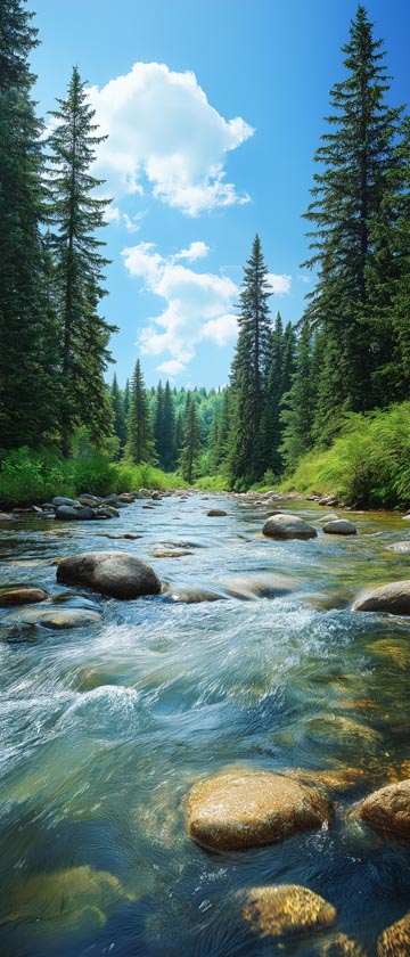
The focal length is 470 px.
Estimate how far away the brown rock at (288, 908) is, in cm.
133.6
